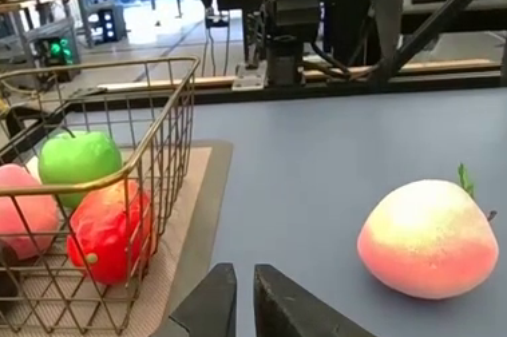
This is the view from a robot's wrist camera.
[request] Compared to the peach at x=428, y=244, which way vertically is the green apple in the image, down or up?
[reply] up
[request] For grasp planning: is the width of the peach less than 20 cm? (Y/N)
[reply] Y
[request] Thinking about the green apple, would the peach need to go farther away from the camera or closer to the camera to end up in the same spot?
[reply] farther
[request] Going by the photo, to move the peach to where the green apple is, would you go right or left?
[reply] left
